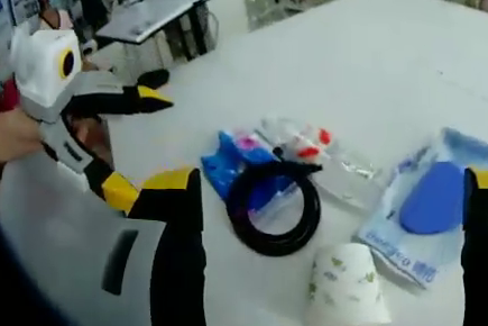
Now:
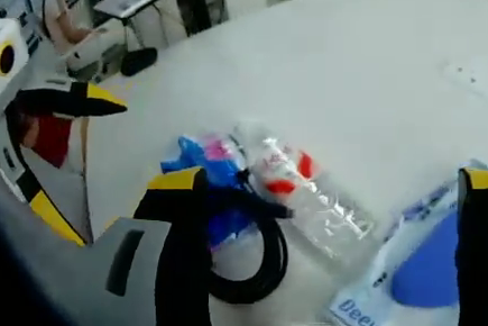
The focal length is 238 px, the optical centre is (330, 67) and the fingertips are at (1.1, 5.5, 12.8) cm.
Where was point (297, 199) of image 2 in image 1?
[322, 160]
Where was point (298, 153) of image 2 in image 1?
[318, 129]
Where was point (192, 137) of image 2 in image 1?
[228, 132]
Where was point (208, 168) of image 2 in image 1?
[243, 154]
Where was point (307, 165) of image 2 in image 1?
[325, 136]
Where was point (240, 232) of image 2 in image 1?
[283, 191]
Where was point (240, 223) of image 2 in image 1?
[284, 182]
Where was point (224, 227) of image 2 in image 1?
[267, 191]
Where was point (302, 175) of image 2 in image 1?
[322, 144]
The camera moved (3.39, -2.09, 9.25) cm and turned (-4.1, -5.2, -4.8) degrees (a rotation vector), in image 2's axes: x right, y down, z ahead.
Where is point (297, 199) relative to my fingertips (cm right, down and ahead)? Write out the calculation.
In image 1: (322, 160)
Lens distortion: too large to triangulate
Estimated depth ≈ 16.1 cm
Right of the camera ≈ -2.5 cm
Down from the camera ≈ 10.1 cm
Offset = (right, down, depth) − fingertips = (-2.5, 10.1, 16.1) − (1.1, 5.5, 12.8) = (-3.6, 4.6, 3.3) cm
Between the fingers? no
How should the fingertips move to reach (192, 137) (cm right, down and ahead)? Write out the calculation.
In image 1: (228, 132)
Lens distortion: too large to triangulate
Estimated depth ≈ 26.5 cm
Right of the camera ≈ -18.0 cm
Down from the camera ≈ 9.2 cm
Offset = (right, down, depth) − fingertips = (-18.0, 9.2, 26.5) − (1.1, 5.5, 12.8) = (-19.1, 3.7, 13.7) cm
Between the fingers? no
